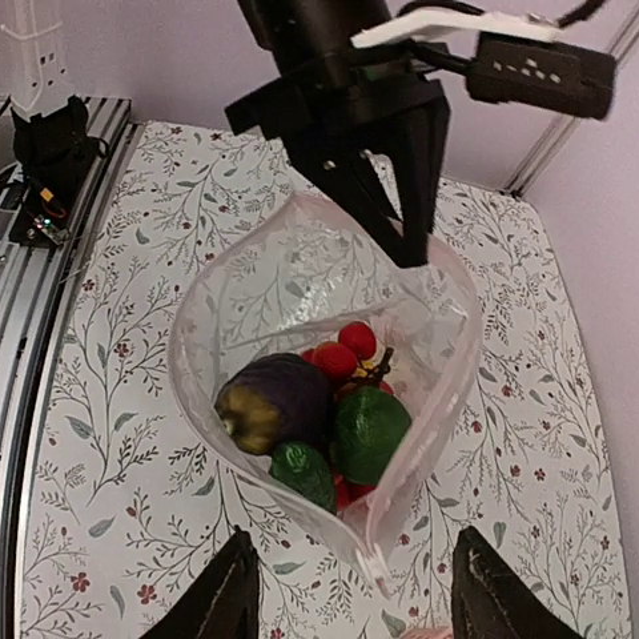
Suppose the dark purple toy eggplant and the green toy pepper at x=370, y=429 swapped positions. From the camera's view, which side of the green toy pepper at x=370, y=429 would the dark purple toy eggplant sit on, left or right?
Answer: right
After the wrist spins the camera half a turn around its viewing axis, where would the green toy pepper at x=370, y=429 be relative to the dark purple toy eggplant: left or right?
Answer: left
